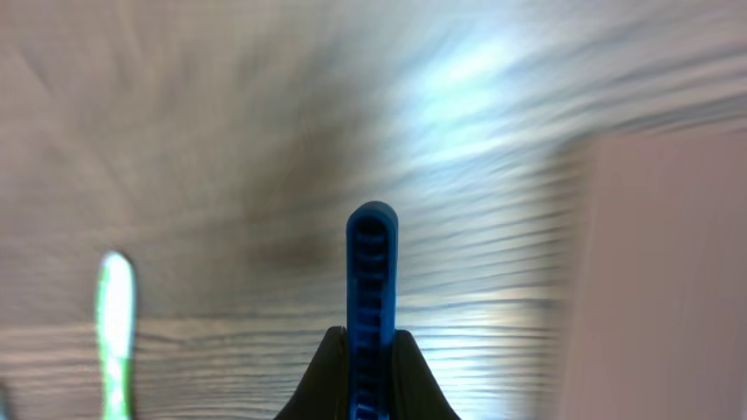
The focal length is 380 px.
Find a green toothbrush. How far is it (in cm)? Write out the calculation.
Pixel: (114, 309)
Opposite edges: (98, 336), (132, 336)
Span in pixels = 132 - 98 = 34 px
Physical span ≈ 1.8 cm
Distance from the camera = focal length · physical span / span in pixels = 380 · 1.8 / 34 = 20.1 cm
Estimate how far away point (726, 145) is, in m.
0.186
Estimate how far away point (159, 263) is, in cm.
19.5
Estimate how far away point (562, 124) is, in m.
0.185
